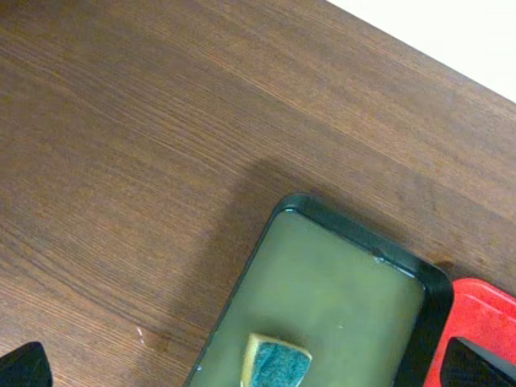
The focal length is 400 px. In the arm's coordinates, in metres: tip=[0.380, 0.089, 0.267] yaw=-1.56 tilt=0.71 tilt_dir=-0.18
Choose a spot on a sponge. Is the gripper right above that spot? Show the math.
Sponge: at (276, 365)
Where the gripper would land: (197, 329)
Error right in the picture ≈ 0.067 m
Error up in the picture ≈ -0.029 m
Picture right, in the arm's axes = (cos(yaw), sin(yaw)) = (cos(-1.56), sin(-1.56)) = (0.011, -1.000)
Picture up, in the arm's axes = (-sin(yaw), cos(yaw)) = (1.000, 0.011)
Move = error right × picture right + error up × picture up = 0.067 × (0.011, -1.000) + (-0.029) × (1.000, 0.011) = (-0.028, -0.067) m
Target = tip + move = (0.380, 0.089) + (-0.028, -0.067) = (0.352, 0.022) m
Length of the move = √((-0.028)² + (-0.067)²) = 0.073 m
Lined up (within 0.02 m)? 0.073 ≥ 0.02, so no
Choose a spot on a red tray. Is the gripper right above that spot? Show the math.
Red tray: at (490, 319)
Where the gripper would land: (197, 329)
Error right in the picture ≈ 0.301 m
Error up in the picture ≈ 0.012 m
Picture right, in the arm's axes = (cos(yaw), sin(yaw)) = (cos(-1.56), sin(-1.56)) = (0.011, -1.000)
Picture up, in the arm's axes = (-sin(yaw), cos(yaw)) = (1.000, 0.011)
Move = error right × picture right + error up × picture up = 0.301 × (0.011, -1.000) + 0.012 × (1.000, 0.011) = (0.015, -0.301) m
Target = tip + move = (0.380, 0.089) + (0.015, -0.301) = (0.395, -0.212) m
Length of the move = √(0.015² + (-0.301)²) = 0.301 m
Lined up (within 0.02 m)? 0.301 ≥ 0.02, so no
